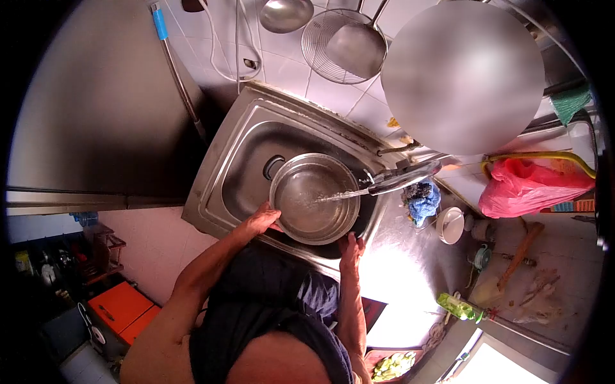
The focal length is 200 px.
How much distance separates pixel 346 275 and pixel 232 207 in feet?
1.565

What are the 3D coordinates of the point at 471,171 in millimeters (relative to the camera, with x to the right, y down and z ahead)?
(536, -94, 483)

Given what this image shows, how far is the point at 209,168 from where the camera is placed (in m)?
0.605

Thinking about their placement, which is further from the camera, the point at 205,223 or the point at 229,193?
the point at 229,193

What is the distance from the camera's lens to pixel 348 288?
0.502 m

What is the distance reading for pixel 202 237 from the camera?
4.273 feet

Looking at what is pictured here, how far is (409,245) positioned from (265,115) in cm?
72.5

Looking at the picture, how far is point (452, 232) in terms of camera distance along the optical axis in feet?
2.179

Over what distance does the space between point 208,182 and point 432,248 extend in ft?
3.010

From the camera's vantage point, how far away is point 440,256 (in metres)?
0.714

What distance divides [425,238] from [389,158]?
365mm

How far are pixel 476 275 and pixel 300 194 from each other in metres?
1.028

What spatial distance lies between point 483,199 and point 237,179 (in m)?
0.871

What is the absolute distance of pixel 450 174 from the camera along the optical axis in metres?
0.680

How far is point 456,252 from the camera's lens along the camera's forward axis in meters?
0.735

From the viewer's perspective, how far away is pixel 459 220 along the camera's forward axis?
65.6cm

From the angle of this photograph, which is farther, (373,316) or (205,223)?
(373,316)

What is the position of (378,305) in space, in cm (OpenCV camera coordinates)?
(30.7, 47.6, 75.1)

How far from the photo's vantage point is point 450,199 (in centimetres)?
72.4

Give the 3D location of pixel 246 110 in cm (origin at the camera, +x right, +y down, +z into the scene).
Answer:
(-22.3, -31.3, 61.6)
